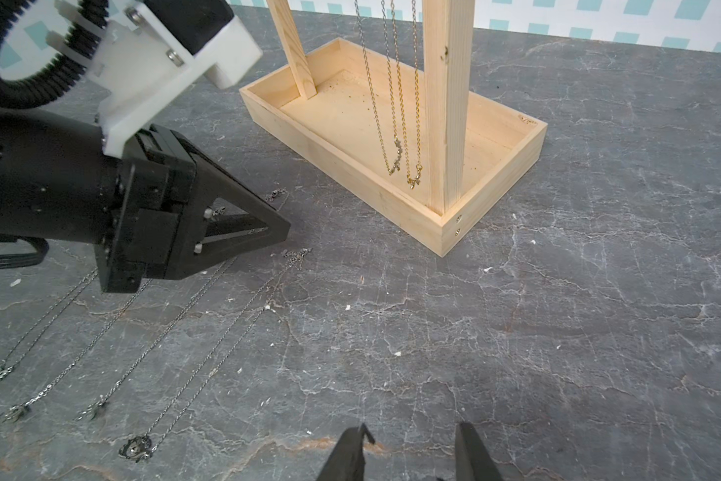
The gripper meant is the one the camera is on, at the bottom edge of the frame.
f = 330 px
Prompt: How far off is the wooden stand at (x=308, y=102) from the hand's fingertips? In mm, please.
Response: 429 millimetres

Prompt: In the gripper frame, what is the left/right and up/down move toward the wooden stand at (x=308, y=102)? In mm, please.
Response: 131 millimetres left, 72 millimetres up

